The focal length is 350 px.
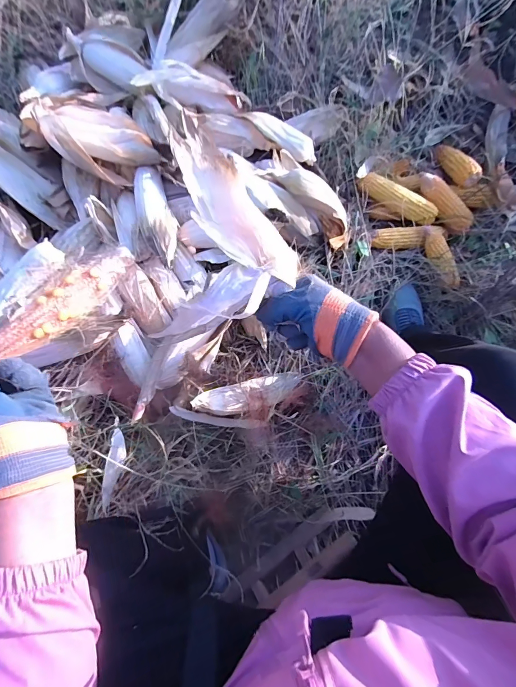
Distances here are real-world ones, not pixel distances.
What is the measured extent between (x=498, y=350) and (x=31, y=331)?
0.475m

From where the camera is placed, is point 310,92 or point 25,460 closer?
point 25,460

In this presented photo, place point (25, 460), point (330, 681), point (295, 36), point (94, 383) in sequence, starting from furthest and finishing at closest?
point (295, 36), point (94, 383), point (25, 460), point (330, 681)

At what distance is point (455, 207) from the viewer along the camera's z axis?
807 millimetres

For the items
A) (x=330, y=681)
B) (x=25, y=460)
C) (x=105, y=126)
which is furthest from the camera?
(x=105, y=126)

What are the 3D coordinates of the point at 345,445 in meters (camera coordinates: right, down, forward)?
(0.169, 0.200, 0.685)

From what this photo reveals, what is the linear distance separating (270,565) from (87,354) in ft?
1.677

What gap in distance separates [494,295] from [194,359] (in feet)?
1.860

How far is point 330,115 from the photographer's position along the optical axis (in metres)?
0.790

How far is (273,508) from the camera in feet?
2.070

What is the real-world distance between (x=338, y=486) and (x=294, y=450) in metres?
0.102

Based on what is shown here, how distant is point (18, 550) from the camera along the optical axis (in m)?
0.260

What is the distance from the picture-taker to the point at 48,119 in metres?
0.686

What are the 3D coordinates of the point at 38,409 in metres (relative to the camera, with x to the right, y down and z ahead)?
(-0.190, 0.057, 0.303)

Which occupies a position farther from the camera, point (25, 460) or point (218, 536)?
point (218, 536)

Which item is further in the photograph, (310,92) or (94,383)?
(310,92)

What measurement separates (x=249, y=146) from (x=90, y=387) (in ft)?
1.933

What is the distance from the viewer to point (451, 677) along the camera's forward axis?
0.638 feet

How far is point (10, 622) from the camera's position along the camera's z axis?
0.769 feet

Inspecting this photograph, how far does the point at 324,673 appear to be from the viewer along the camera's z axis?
0.645 ft

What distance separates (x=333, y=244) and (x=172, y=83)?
0.484 metres

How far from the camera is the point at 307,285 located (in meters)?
0.387

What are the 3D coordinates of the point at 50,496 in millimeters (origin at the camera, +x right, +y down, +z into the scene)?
(-168, 124, 281)
